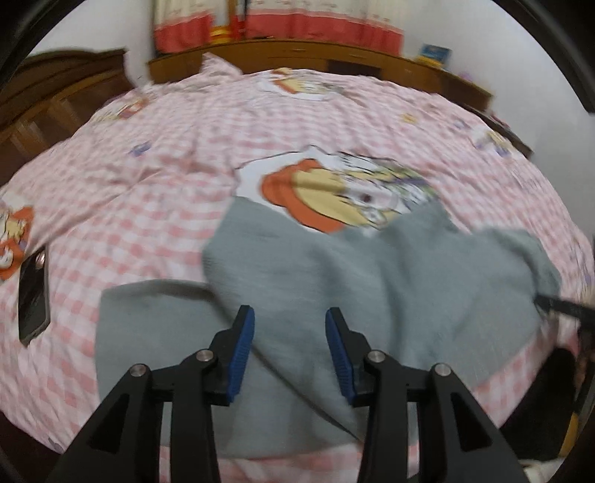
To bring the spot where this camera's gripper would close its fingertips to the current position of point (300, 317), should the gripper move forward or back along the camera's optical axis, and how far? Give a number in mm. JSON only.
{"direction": "forward", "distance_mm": 29}

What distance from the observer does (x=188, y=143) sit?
0.368m

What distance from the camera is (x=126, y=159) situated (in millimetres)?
334

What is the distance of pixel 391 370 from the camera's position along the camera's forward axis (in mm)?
66

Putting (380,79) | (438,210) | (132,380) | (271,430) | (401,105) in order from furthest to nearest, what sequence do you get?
(380,79), (401,105), (438,210), (271,430), (132,380)

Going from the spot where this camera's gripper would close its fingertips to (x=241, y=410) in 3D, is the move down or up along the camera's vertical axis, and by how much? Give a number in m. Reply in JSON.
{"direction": "down", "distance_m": 0.076}

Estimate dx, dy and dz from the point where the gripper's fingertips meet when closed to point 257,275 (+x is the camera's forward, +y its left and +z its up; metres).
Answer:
(0.038, 0.022, 0.018)

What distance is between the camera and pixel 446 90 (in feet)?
4.434

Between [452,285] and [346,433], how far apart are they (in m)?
0.173

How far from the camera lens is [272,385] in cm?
14.3

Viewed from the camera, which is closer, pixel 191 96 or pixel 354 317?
pixel 354 317

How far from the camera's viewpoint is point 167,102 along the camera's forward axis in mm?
540

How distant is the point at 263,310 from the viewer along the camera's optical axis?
159mm

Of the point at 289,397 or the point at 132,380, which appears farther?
the point at 289,397

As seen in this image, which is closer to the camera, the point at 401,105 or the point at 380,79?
the point at 401,105

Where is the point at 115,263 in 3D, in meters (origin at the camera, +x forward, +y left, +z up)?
(0.209, 0.199, -0.012)

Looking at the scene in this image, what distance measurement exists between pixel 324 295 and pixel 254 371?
7.7cm

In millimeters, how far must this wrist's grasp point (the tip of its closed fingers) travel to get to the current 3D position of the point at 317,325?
39

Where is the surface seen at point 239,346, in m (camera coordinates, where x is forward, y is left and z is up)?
(0.086, 0.020, -0.038)

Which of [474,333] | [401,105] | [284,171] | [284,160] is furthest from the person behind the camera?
[401,105]

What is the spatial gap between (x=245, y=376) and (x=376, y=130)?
0.507 metres

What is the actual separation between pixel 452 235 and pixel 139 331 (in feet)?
1.175

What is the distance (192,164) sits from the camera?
34.0cm

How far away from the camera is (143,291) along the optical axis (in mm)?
169

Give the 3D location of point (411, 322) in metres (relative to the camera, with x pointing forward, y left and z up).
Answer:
(0.162, -0.101, -0.056)

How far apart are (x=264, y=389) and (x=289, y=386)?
1.8 centimetres

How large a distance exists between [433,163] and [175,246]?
0.458 meters
